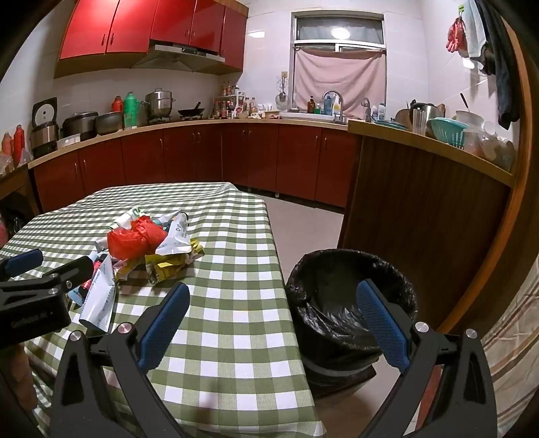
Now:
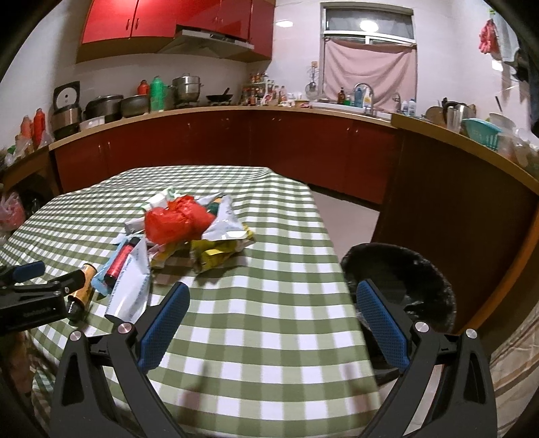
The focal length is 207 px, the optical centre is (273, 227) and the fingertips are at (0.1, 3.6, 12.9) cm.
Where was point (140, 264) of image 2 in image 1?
[107, 277]
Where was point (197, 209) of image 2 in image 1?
[152, 228]
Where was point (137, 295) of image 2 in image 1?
[104, 303]
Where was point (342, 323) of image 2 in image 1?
[276, 325]
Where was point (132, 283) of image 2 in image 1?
[100, 294]
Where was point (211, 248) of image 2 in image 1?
[162, 262]
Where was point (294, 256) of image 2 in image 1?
[238, 266]
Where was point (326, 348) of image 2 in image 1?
[259, 348]
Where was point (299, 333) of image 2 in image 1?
[235, 334]
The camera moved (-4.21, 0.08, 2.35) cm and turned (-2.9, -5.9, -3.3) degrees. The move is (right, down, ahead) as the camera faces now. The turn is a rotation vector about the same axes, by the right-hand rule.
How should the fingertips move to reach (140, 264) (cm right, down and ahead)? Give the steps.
Match in image 1: (107, 277)
Lens distortion: too large to triangulate
Estimated depth: about 18.4 cm
Right of the camera: about -14.0 cm
Down from the camera: about 3.9 cm
From the fingertips = (right, down, depth) - fingertips = (-14.0, 3.9, 18.4) - (0.1, 3.6, 12.9) = (-14.1, 0.3, 5.5) cm
Between the fingers? no
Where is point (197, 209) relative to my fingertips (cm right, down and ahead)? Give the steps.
Match in image 1: (152, 228)
Lens distortion: too large to triangulate
Estimated depth: about 22.3 cm
Right of the camera: about -8.5 cm
Down from the camera: about -2.0 cm
From the fingertips = (right, down, depth) - fingertips = (-8.5, -2.0, 22.3) - (0.1, 3.6, 12.9) = (-8.6, -5.6, 9.4) cm
Between the fingers? no
